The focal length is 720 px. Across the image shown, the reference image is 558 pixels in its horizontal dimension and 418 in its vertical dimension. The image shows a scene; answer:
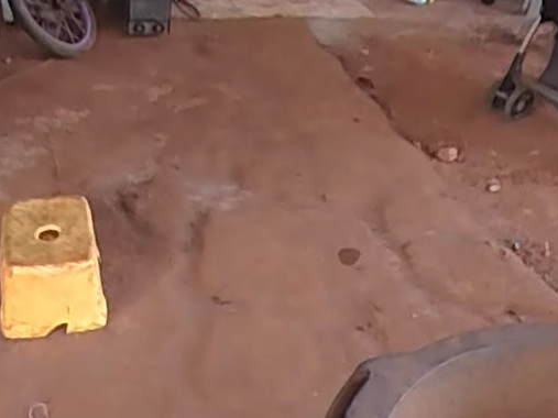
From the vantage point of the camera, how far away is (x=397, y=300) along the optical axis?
162.5 cm

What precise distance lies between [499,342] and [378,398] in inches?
7.16

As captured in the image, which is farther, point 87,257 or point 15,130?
point 15,130

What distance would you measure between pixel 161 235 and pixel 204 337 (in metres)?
0.37

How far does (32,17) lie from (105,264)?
133.8 centimetres

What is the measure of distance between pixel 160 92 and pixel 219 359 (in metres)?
1.22

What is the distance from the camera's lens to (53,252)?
1.45 m

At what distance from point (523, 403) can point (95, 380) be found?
31.70 inches

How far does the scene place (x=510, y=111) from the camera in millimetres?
2430

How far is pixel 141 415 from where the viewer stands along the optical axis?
130.7 cm

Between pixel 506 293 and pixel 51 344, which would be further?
pixel 506 293

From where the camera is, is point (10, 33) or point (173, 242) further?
point (10, 33)

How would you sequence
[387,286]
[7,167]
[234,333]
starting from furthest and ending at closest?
1. [7,167]
2. [387,286]
3. [234,333]

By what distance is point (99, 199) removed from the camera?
1857 millimetres

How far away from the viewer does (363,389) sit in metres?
0.78

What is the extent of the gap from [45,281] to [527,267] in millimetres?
1171

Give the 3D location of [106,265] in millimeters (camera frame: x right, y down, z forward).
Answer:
(-410, 135, 1707)

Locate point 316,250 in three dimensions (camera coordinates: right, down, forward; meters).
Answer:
(0.093, 0.103, 1.785)

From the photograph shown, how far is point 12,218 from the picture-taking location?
1539 mm

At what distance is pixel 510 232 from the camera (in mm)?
1956

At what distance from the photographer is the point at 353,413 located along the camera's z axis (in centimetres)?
74.9

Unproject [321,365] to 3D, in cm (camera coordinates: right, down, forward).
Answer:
(8.9, 32.7, 149.8)

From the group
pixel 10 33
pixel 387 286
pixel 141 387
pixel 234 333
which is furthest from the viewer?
pixel 10 33
